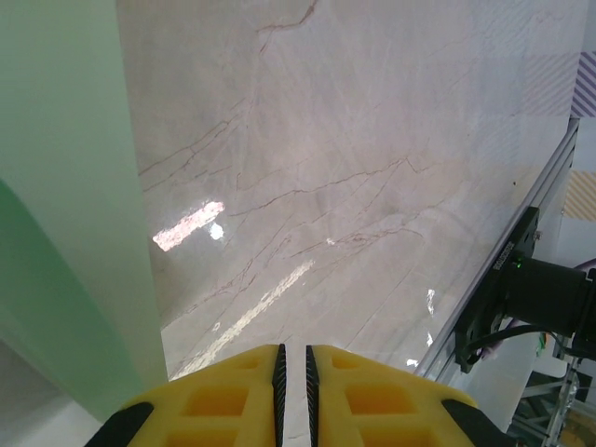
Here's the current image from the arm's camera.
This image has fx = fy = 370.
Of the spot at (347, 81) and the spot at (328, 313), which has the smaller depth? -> The spot at (347, 81).
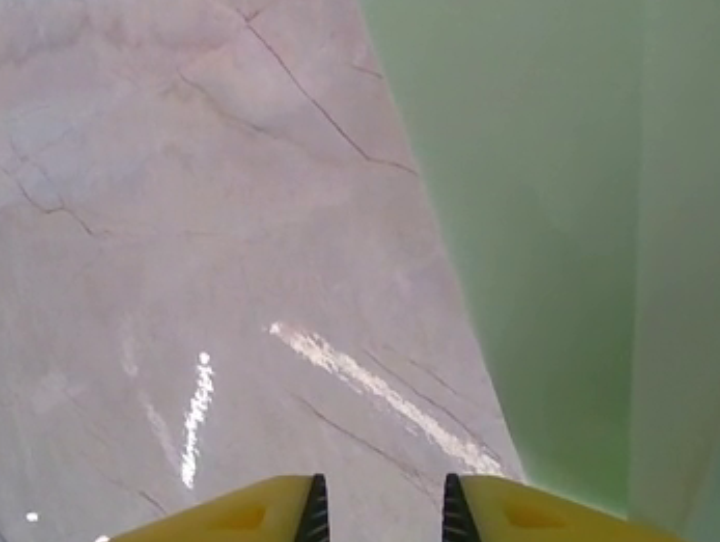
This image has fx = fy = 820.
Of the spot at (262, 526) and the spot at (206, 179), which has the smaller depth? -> The spot at (262, 526).
